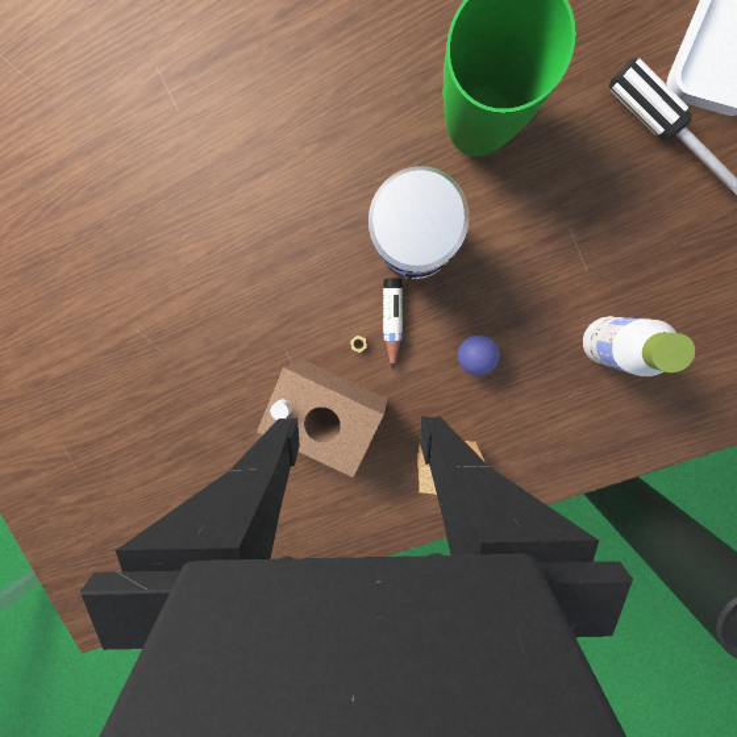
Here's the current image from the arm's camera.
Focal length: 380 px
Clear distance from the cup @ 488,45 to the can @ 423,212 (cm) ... 4.4 cm
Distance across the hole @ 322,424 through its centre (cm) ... 3.5 cm
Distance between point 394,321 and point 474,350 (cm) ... 8.3 cm
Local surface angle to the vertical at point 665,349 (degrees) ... 90°
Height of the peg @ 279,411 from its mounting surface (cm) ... 1.1 cm
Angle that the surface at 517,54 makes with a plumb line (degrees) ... 6°
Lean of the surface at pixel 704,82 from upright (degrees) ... 90°
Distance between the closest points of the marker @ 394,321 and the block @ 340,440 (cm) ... 3.2 cm
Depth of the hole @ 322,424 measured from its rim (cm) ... 5.5 cm
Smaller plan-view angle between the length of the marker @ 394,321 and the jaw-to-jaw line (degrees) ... 90°
